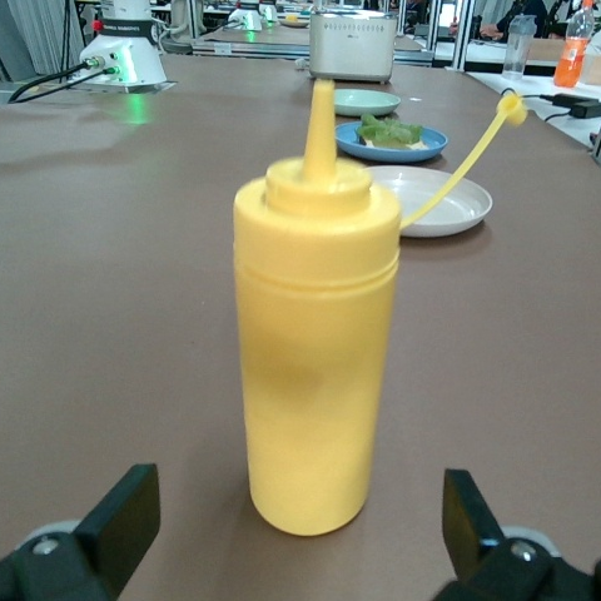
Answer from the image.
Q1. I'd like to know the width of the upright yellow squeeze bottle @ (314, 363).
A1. roughly 5.6 centimeters

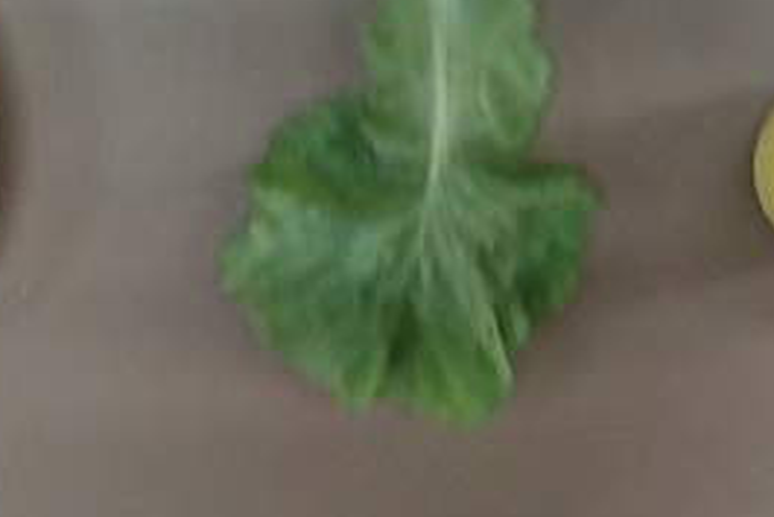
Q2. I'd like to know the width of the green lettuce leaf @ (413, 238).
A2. roughly 10.6 centimeters

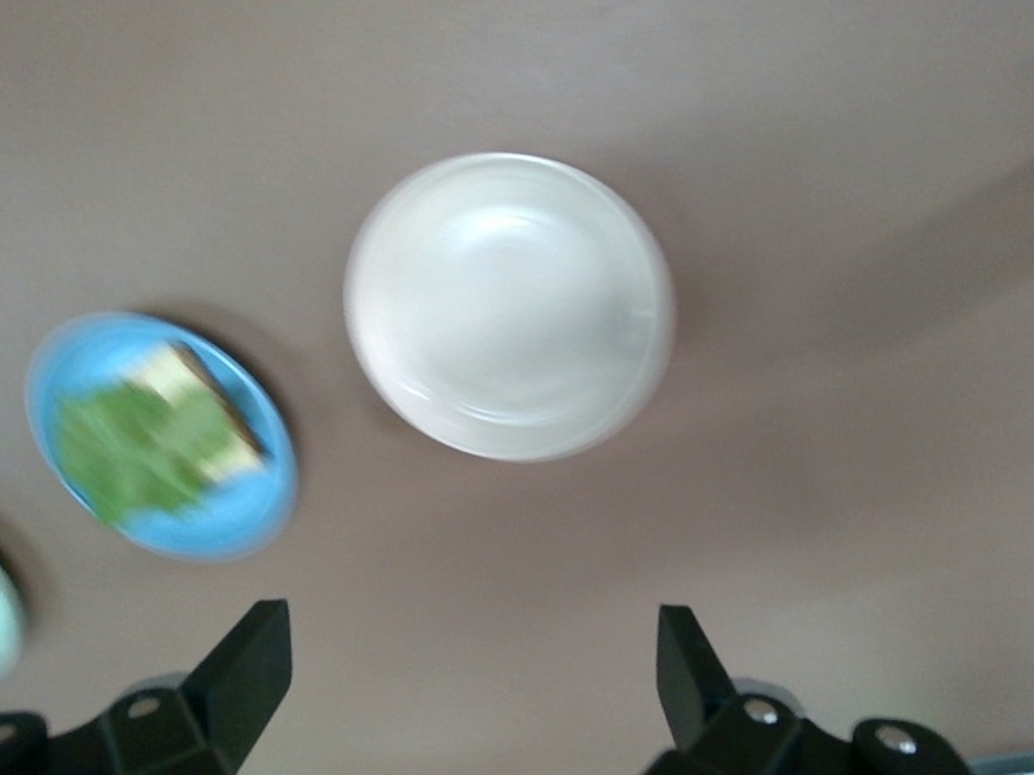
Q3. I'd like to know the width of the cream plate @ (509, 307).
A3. roughly 21.3 centimeters

